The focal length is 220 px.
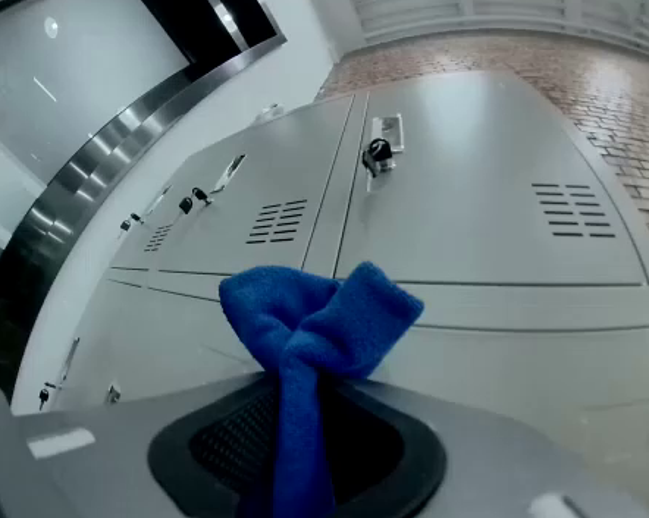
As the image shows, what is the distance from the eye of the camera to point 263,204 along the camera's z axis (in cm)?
27.6

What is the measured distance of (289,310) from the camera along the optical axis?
0.11 meters

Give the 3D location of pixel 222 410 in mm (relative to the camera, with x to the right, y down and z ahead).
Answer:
(-32, 50, 59)

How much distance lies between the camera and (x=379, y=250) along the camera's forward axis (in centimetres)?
17.7

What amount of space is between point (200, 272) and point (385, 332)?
23.7 cm

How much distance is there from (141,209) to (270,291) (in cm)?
71.5

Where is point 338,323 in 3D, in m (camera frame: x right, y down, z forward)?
(0.006, 0.028, 0.094)

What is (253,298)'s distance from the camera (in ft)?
0.35

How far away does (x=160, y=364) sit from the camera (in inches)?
7.42

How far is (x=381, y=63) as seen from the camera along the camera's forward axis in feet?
6.35

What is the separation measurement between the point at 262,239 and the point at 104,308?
1.280ft

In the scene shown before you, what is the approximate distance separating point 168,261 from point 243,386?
305 millimetres

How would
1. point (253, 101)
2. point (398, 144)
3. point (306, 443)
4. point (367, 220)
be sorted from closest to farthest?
point (306, 443), point (367, 220), point (398, 144), point (253, 101)

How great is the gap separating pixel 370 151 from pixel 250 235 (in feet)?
0.53

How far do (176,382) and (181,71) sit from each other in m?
1.12

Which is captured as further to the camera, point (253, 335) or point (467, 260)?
point (467, 260)

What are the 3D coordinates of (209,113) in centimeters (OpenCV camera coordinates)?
(-47.3, -61.7, 76.1)

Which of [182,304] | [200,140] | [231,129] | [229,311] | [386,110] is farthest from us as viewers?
[231,129]

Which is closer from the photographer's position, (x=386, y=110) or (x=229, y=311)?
(x=229, y=311)

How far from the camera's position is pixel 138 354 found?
0.21m

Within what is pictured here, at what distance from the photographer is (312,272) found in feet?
0.62

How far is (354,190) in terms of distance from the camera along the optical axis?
0.23 m

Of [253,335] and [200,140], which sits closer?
[253,335]
